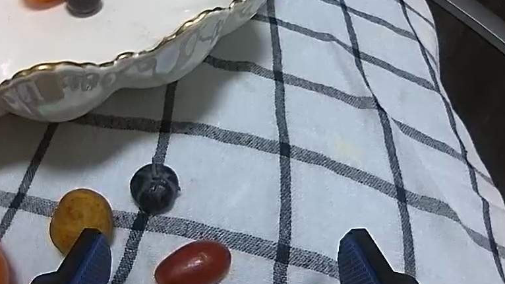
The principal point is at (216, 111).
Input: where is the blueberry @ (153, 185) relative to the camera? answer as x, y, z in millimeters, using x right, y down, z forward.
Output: -29, 26, 167
